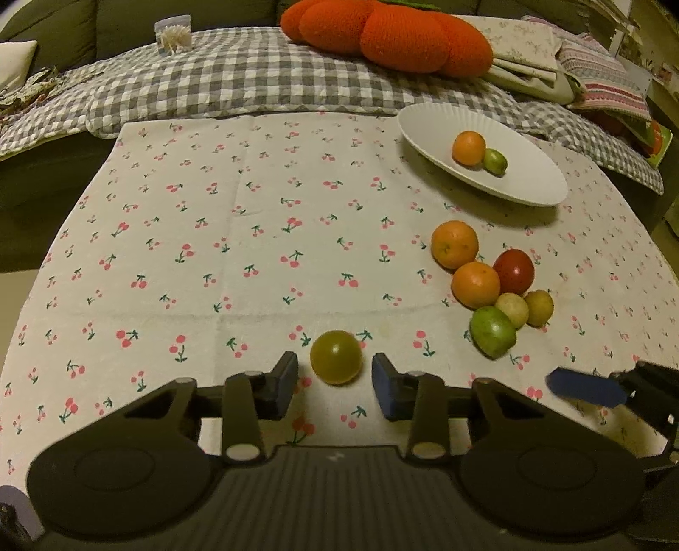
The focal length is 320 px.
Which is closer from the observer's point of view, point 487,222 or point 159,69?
point 487,222

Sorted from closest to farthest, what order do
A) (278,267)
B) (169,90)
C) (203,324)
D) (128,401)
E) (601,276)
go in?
(128,401)
(203,324)
(278,267)
(601,276)
(169,90)

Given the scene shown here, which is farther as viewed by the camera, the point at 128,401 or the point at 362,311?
the point at 362,311

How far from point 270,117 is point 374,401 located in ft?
1.142

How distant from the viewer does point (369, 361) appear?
0.182m

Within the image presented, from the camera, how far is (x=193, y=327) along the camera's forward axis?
0.594 ft

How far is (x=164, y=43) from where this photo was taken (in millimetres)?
375

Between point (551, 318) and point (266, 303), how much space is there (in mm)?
220

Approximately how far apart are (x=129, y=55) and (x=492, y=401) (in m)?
0.936

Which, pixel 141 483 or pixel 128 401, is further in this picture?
pixel 128 401

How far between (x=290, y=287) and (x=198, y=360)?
0.076 m

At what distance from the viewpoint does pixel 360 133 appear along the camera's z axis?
1.097ft

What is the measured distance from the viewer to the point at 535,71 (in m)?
0.453

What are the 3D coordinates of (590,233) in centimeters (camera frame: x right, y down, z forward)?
(31.6, -6.4, 29.1)

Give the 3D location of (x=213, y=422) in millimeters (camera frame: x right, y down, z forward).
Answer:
(-64, 72, 146)

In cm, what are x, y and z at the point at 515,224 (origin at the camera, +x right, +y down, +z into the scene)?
(17.9, -6.1, 27.3)

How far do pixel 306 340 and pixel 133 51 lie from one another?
0.898 metres

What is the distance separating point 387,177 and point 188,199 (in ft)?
0.601

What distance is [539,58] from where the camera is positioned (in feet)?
1.446

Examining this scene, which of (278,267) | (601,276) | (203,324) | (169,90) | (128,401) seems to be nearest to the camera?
(128,401)

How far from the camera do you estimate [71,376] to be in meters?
0.146

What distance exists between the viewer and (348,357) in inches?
6.32

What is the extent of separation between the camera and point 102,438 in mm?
53
